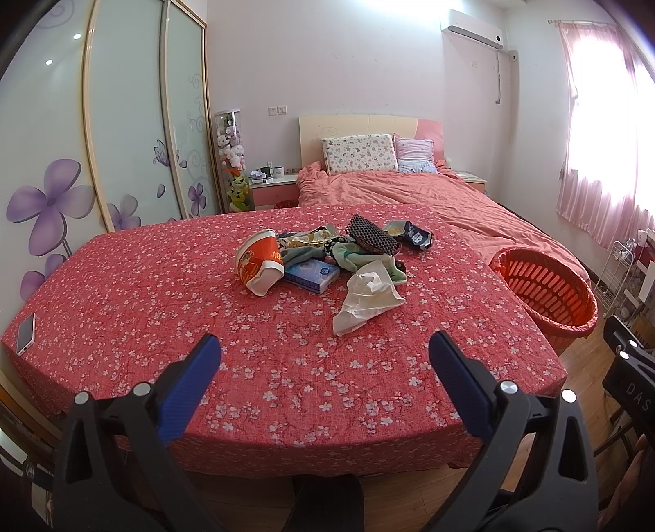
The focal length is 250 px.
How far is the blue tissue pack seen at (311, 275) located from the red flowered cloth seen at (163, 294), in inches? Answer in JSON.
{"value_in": 9.9}
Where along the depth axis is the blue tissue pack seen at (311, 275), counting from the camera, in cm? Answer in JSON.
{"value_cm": 36.1}
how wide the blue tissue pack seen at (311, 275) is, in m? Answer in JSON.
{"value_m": 0.070}
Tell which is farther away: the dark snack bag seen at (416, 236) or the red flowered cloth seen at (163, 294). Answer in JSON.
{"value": "dark snack bag"}
